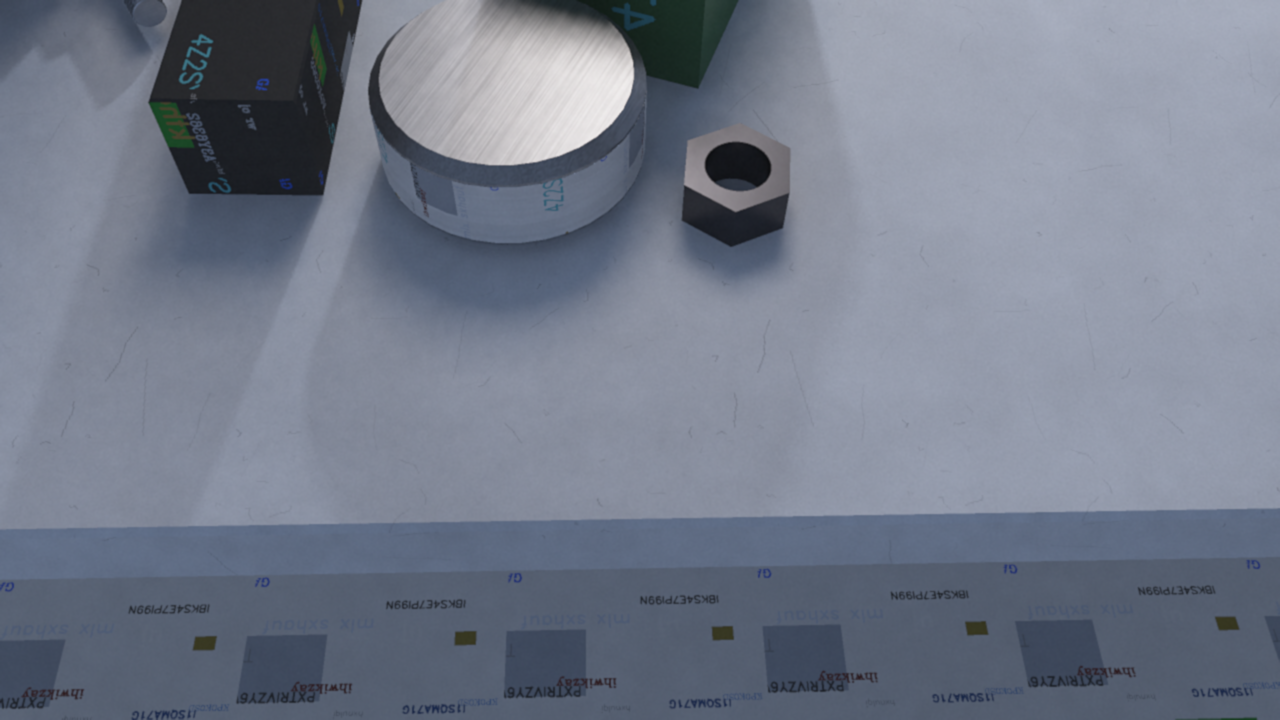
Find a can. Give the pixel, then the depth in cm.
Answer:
(509, 117), 34.7 cm

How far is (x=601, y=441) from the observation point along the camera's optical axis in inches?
12.89

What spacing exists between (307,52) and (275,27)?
0.59 inches

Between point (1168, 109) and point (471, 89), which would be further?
point (1168, 109)

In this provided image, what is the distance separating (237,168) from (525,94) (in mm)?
93

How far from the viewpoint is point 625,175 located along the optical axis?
0.364m

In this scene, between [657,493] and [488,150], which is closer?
[657,493]

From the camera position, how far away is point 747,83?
40.7 cm

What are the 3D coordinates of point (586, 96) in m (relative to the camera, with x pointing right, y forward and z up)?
(-0.016, 0.353, 0.079)

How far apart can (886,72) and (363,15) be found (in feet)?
0.613

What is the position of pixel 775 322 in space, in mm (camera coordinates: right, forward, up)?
(40, 351, 11)

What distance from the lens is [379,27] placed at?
41.9 cm

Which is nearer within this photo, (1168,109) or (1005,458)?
(1005,458)

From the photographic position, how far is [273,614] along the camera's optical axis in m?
1.204

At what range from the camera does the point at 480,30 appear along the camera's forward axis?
1.207 ft

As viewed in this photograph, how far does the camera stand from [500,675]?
117.4 cm

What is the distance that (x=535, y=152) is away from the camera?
34.0cm

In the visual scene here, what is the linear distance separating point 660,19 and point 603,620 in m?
0.906
